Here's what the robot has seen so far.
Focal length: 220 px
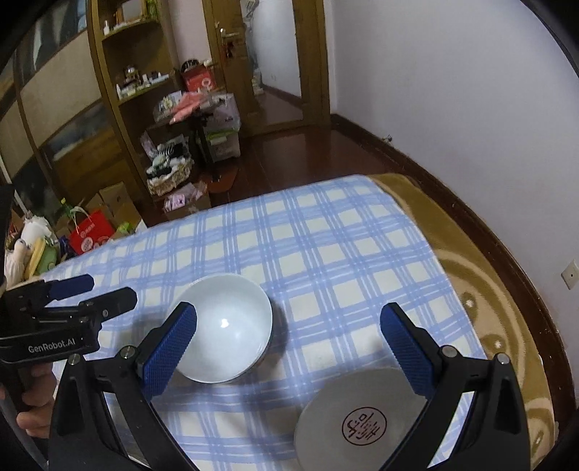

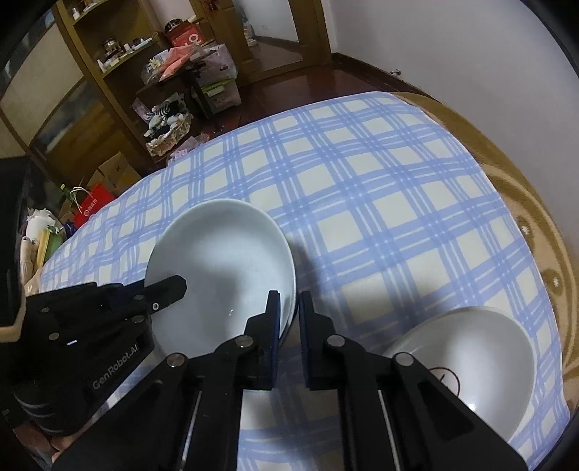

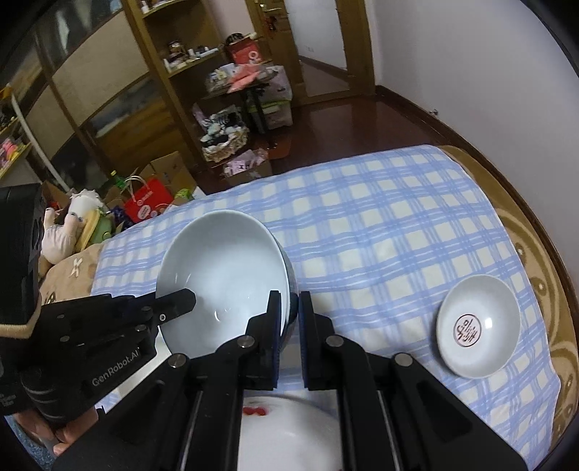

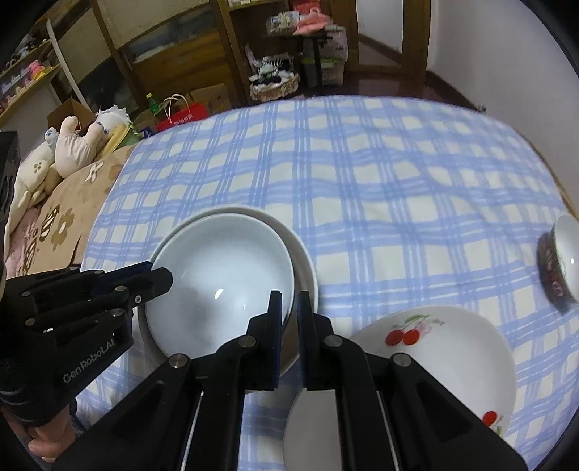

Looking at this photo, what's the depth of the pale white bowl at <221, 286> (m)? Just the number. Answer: 0.165
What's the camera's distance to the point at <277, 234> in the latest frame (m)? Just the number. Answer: 0.139
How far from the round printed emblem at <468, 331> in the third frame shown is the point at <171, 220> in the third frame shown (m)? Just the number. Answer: 0.551
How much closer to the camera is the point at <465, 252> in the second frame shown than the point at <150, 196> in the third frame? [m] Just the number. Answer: 0.770
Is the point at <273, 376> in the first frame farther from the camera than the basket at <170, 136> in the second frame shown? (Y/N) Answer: N.
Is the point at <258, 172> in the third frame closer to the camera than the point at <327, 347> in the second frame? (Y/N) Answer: N.
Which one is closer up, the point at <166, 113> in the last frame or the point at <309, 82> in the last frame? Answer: point at <166, 113> in the last frame
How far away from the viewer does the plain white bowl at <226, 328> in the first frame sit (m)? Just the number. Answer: 0.231
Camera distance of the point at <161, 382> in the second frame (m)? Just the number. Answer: 0.052
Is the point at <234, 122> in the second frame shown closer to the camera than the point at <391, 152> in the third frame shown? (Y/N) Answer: N.
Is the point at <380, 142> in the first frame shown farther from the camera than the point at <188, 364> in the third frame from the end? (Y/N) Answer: Y.
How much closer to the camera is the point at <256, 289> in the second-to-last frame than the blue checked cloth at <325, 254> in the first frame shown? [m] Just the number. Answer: 0.109
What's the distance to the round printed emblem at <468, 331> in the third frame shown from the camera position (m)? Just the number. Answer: 0.184
